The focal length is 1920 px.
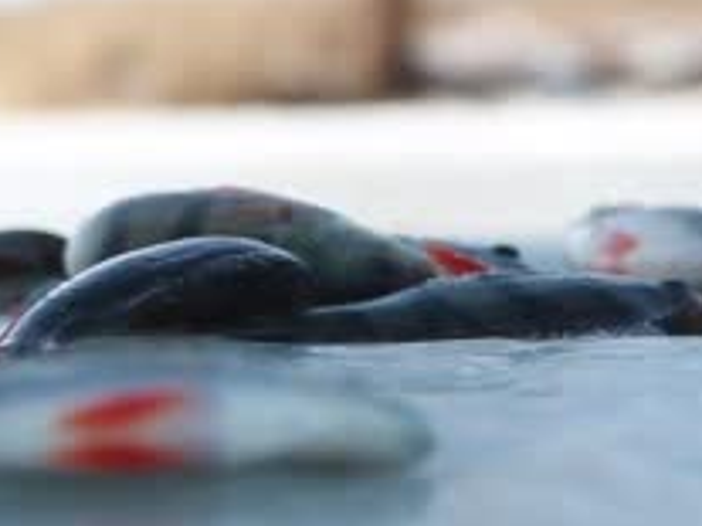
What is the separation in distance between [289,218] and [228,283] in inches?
18.2

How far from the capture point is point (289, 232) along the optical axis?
3.10 meters

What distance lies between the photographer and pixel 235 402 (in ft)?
5.57

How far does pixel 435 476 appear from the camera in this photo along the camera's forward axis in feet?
5.86

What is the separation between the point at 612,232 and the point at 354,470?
6.11ft

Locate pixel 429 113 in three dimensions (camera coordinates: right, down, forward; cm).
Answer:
(49, -93, 1202)

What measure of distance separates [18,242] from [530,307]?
1105 mm

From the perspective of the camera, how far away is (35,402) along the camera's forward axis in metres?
1.68

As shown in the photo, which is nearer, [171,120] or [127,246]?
[127,246]

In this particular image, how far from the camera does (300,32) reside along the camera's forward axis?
1427cm

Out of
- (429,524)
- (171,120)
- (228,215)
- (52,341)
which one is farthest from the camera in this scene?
(171,120)

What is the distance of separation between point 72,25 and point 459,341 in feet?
38.6

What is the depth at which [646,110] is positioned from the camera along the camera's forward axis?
12182 mm

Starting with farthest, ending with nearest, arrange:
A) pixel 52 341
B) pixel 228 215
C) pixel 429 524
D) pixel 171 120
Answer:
pixel 171 120 → pixel 228 215 → pixel 52 341 → pixel 429 524

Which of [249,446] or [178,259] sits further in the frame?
[178,259]

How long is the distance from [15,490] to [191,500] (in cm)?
16

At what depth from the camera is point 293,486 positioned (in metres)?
1.69

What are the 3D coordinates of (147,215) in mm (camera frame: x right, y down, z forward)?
(-340, -79, 3188)

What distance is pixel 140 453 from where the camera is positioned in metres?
1.69

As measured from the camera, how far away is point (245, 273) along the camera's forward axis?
268 centimetres

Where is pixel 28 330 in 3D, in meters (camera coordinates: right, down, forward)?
(-0.43, 0.09, 2.53)

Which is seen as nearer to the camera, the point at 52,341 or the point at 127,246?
the point at 52,341

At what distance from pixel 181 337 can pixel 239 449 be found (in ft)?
3.13
